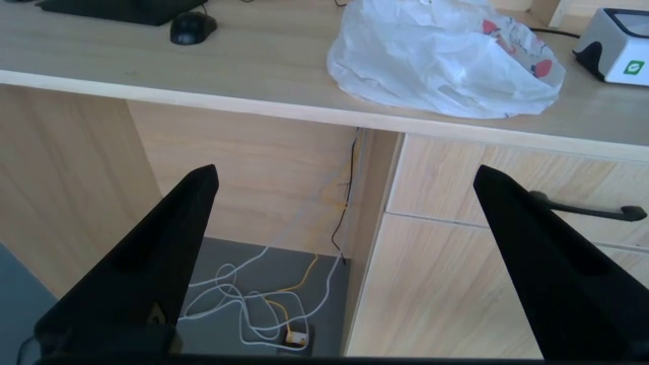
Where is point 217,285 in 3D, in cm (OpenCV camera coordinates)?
(-42.2, 37.2, 126.0)

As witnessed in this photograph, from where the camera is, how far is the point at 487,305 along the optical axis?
58.7 centimetres

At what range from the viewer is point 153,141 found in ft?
3.454

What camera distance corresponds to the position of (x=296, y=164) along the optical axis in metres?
1.045

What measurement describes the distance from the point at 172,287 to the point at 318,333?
1159 millimetres

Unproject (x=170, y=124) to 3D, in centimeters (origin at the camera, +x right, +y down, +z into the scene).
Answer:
(-47.8, -19.3, 100.0)

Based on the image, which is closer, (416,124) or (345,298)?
(416,124)

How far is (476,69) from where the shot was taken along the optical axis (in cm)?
29.8

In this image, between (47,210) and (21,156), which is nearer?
(21,156)

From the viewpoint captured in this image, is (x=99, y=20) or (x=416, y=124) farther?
(x=99, y=20)

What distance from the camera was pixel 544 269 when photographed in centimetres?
8.9

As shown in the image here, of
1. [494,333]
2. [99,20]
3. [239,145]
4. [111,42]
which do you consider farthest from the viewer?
[239,145]

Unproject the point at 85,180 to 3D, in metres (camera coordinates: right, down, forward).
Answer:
(-0.653, -0.019, 0.879)

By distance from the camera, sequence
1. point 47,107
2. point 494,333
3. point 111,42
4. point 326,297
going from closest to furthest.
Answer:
point 111,42 → point 494,333 → point 47,107 → point 326,297

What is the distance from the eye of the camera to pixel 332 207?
1.149 m

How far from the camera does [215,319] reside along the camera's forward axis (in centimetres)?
117.3

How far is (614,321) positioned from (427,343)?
729 mm

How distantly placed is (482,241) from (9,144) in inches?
36.43

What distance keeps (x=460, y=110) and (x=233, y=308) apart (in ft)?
3.635

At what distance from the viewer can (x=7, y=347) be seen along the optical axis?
3.408ft

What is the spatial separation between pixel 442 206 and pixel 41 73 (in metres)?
0.530

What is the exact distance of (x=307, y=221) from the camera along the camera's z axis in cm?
122.0

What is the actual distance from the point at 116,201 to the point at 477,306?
1.012 m
